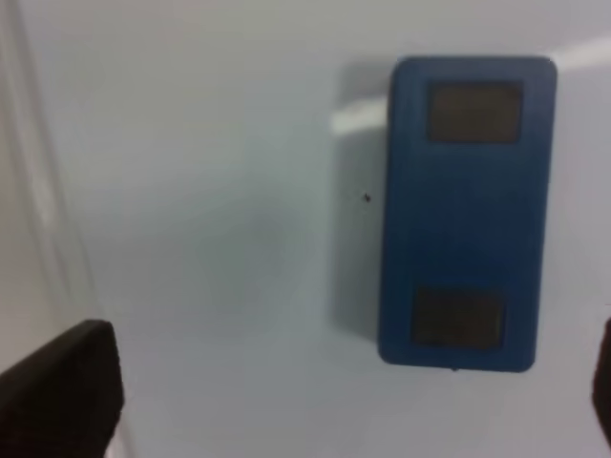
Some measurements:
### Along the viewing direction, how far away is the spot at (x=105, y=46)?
Approximately 20.8 cm

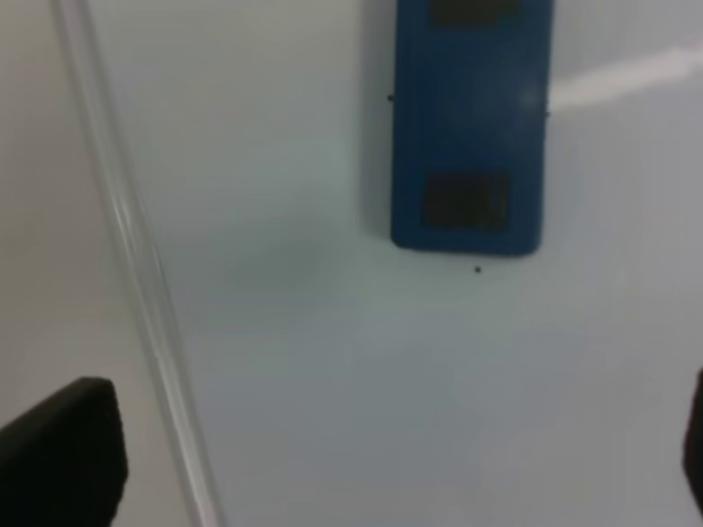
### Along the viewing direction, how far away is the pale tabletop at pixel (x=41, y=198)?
Approximately 29.4 cm

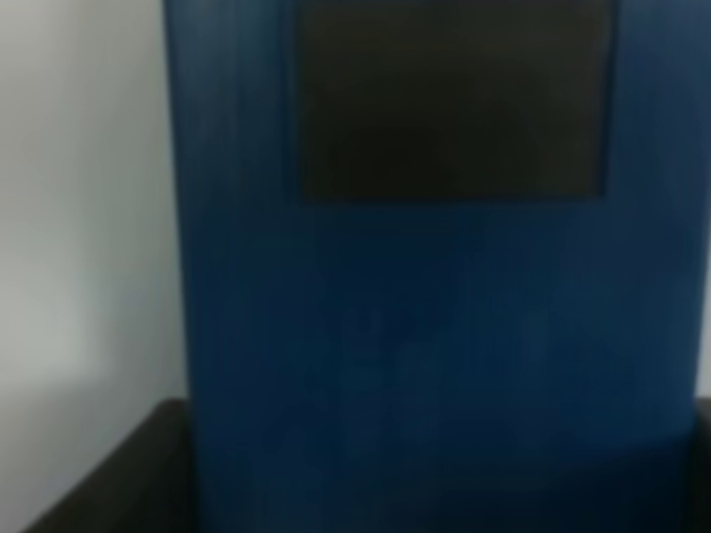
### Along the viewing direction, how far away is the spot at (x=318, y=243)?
Approximately 9.6 cm

